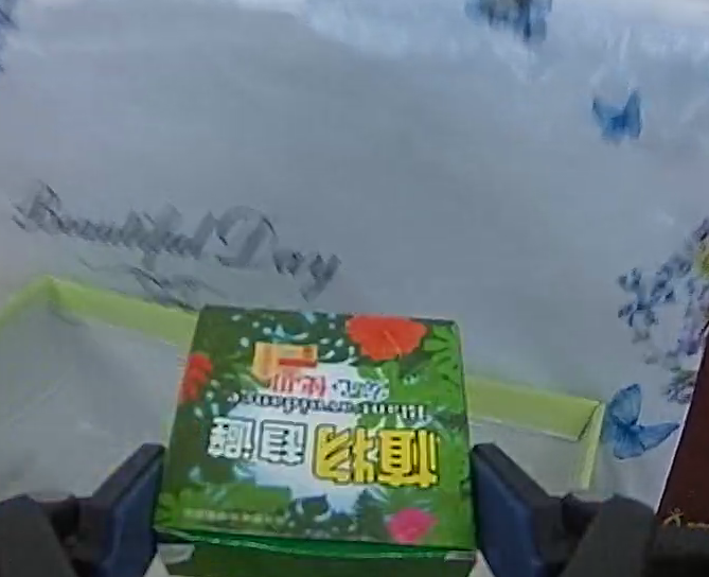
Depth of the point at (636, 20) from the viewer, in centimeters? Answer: 25.4 cm
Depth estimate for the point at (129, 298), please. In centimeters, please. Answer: 36.8 cm
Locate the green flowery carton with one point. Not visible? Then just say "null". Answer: (319, 431)
